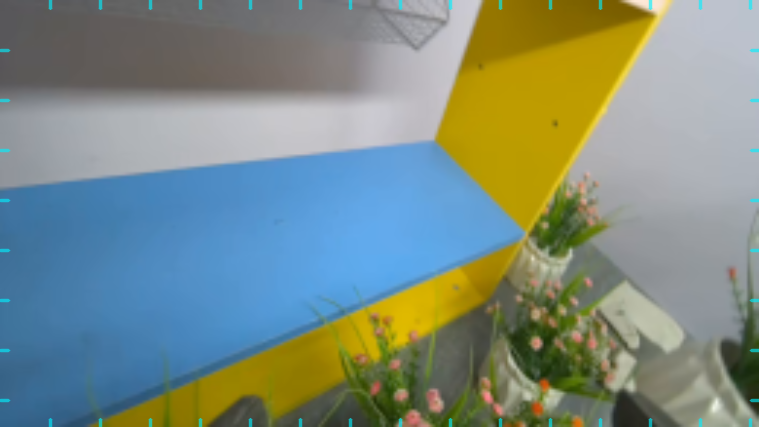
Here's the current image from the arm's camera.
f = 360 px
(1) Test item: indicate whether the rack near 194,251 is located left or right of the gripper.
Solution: left
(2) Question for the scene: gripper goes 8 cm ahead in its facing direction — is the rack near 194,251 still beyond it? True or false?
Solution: True.
